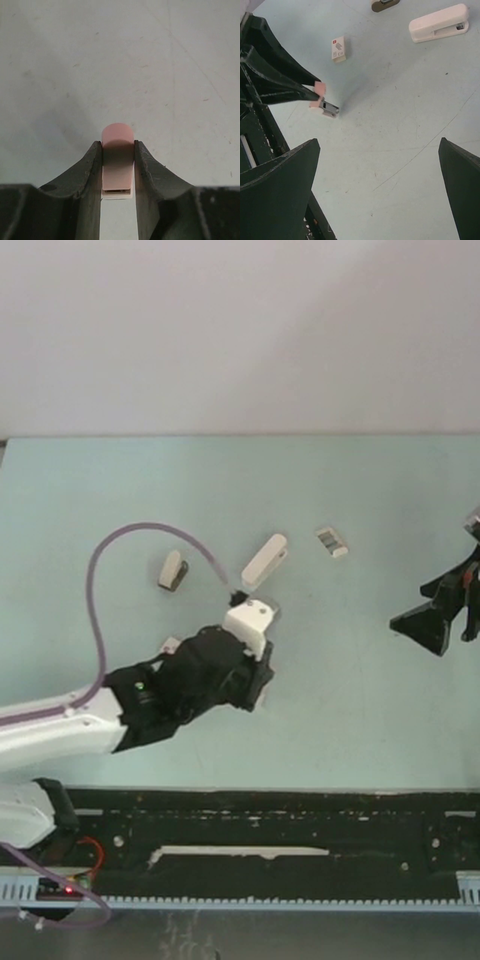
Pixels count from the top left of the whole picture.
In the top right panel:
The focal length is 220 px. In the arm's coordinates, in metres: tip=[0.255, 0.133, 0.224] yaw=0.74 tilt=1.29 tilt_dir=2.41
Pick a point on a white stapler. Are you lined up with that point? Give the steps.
White stapler: at (439, 23)
Going straight down, the gripper lands at: (421, 179)
Gap right in the image ≈ 0.056 m
Gap up in the image ≈ 0.259 m
Image right, in the arm's axes = (cos(yaw), sin(yaw)) = (cos(0.74), sin(0.74)) = (0.738, 0.674)
Image up, in the arm's axes = (-sin(yaw), cos(yaw)) = (-0.674, 0.738)
Move = gap right × image right + gap up × image up = 0.056 × (0.738, 0.674) + 0.259 × (-0.674, 0.738) = (-0.133, 0.229) m
Target = tip + move = (0.255, 0.133) + (-0.133, 0.229) = (0.122, 0.362) m
Distance to move = √((-0.133)² + 0.229²) = 0.265 m
Lined up (within 0.02 m)? 0.265 ≥ 0.02, so no
